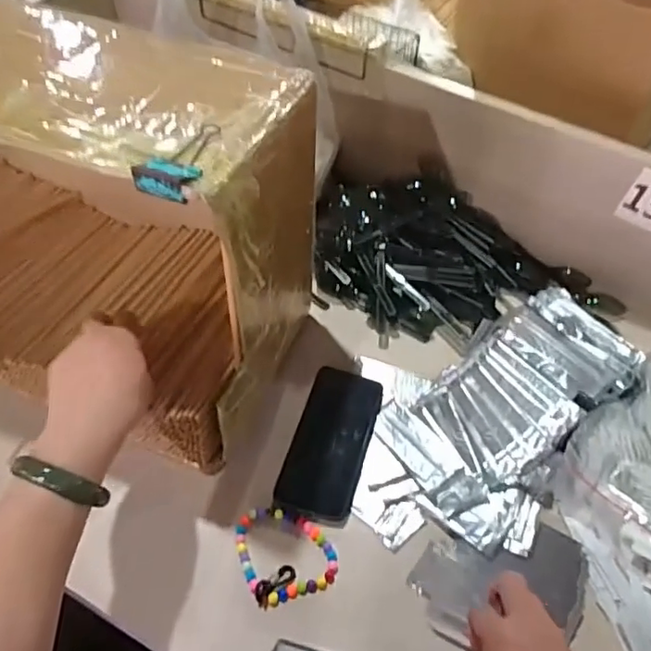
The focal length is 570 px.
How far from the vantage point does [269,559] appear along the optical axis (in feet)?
1.818

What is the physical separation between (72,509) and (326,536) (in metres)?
0.256

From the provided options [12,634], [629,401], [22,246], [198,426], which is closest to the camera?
[12,634]

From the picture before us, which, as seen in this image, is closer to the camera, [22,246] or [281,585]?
[281,585]

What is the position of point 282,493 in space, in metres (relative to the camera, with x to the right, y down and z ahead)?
(-0.044, 0.174, 0.589)

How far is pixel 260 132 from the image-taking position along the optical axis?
44.5 centimetres

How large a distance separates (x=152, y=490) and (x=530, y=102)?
2.437ft

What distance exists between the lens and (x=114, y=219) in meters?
0.729

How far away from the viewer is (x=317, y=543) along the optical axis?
565 millimetres

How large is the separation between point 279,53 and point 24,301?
0.410 m

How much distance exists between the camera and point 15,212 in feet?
2.224

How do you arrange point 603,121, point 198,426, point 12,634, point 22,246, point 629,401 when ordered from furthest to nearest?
point 603,121 → point 22,246 → point 629,401 → point 198,426 → point 12,634

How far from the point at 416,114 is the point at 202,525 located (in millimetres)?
542

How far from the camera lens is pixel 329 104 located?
2.487ft

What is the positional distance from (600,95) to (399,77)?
0.995 ft

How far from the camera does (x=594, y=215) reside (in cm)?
67.0

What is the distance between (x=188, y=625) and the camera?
0.516m

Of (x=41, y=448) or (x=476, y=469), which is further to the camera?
(x=476, y=469)

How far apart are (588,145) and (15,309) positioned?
65.2cm

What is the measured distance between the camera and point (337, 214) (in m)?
0.773

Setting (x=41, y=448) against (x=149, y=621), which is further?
(x=149, y=621)

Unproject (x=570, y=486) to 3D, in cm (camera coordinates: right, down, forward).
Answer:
(25.4, 16.7, 57.8)

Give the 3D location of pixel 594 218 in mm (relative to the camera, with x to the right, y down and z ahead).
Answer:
(321, -128, 672)
